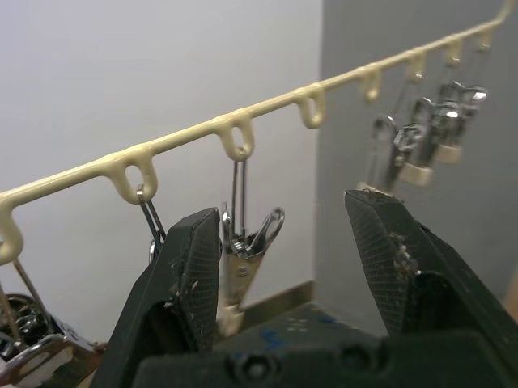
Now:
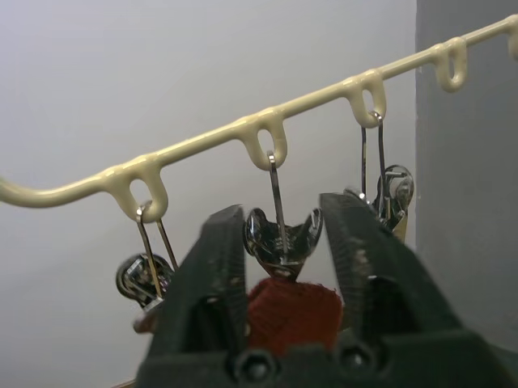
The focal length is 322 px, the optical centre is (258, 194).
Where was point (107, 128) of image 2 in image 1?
out of view
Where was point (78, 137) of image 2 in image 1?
out of view
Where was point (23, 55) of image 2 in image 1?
out of view
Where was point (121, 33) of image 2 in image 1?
out of view
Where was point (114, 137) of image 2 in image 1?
out of view
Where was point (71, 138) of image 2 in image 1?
out of view
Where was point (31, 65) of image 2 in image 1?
out of view
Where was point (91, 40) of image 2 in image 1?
out of view
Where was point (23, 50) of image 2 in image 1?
out of view
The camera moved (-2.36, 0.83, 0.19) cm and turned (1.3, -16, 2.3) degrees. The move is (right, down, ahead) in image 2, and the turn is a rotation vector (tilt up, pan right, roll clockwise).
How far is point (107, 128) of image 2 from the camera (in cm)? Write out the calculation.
In image 1: out of view, so can't triangulate
Estimated depth ≈ 54.4 cm
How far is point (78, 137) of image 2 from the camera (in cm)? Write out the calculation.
In image 1: out of view, so can't triangulate
Estimated depth ≈ 53.2 cm
